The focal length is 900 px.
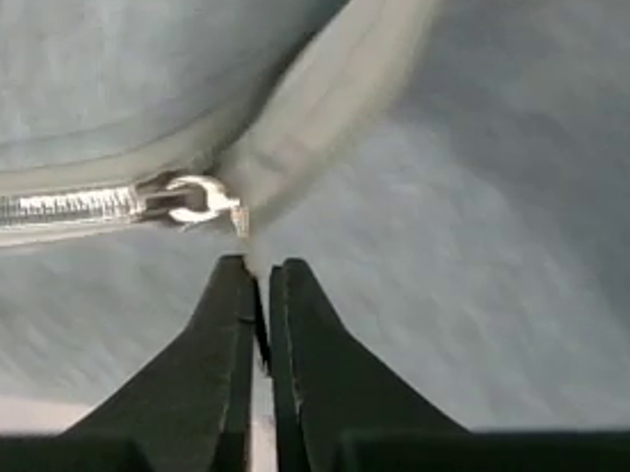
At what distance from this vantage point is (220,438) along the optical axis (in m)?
0.078

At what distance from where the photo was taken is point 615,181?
20.2cm

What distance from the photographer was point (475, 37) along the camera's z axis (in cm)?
20.1

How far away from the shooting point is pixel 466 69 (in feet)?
0.671

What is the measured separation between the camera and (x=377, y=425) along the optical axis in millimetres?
82

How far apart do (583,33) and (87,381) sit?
16.1 centimetres

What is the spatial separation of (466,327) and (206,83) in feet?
0.288

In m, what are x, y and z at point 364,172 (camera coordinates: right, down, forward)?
(0.012, -0.016, 0.221)

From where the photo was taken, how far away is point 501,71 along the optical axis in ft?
0.663

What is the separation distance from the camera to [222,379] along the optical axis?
0.093 metres

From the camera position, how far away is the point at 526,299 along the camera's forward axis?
21.8 cm

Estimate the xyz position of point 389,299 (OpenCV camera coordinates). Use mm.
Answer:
(18, 16, 230)

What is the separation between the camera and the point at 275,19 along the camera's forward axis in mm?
197

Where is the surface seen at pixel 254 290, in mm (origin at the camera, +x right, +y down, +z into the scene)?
(-8, 7, 126)
